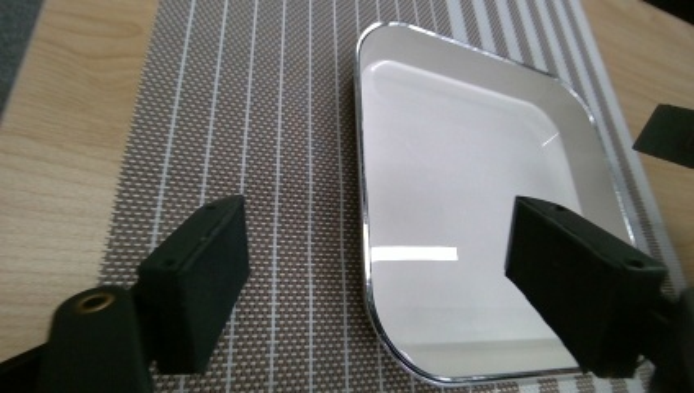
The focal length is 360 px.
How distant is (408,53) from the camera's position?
0.571ft

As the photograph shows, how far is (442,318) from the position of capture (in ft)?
0.46

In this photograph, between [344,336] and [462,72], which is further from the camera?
[462,72]

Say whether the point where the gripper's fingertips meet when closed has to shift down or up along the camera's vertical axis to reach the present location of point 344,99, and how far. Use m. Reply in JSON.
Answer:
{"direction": "up", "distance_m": 0.051}

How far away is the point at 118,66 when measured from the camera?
12.4cm

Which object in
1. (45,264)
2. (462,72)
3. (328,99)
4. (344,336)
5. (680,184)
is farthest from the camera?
(680,184)

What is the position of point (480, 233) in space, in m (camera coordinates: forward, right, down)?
(0.162, 0.061, 0.017)

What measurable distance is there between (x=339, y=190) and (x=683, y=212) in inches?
10.14

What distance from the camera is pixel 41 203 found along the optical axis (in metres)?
0.10

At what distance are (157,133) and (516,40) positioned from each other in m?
0.23

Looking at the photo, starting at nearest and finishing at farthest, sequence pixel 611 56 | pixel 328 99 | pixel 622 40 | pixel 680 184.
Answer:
1. pixel 328 99
2. pixel 680 184
3. pixel 611 56
4. pixel 622 40

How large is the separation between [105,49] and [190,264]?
4.14 inches

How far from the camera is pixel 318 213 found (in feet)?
0.44

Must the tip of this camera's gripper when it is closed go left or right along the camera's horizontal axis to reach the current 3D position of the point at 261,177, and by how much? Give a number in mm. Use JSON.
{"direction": "left", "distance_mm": 41}

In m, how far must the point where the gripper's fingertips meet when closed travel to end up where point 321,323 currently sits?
0.04

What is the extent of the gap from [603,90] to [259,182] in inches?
10.48

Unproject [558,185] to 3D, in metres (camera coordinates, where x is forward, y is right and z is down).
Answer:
(0.198, 0.119, -0.006)

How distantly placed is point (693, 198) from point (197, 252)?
338mm

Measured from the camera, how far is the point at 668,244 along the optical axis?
0.732ft

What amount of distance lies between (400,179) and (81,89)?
0.12 meters

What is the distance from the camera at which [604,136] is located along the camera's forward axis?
0.24 metres

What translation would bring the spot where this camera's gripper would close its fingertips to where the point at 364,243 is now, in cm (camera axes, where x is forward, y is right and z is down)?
(0.4, -0.4, 0.8)

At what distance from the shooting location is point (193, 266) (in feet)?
0.21

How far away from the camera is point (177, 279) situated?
61 mm

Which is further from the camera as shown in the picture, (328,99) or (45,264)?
(328,99)

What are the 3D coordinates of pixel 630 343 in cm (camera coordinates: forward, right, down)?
(6.5, 5.2, 2.7)

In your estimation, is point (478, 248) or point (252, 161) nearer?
point (252, 161)
